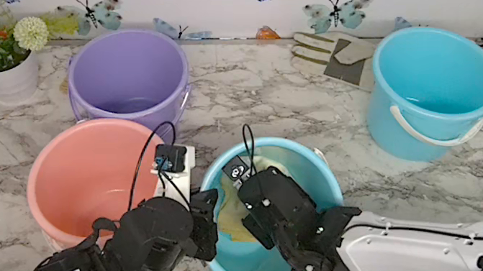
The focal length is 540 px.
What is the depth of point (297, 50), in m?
1.208
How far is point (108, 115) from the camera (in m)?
0.889
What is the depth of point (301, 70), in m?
1.181
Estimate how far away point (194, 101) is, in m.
1.137
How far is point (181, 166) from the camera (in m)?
0.643
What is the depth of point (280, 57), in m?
1.216
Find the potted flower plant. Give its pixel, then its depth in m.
(0, 54), 1.020 m
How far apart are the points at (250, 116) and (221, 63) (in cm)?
15.6
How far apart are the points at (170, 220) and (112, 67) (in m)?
0.458
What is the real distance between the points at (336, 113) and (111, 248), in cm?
66.7
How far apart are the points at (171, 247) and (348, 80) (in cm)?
72.4
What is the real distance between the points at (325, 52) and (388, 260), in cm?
68.4
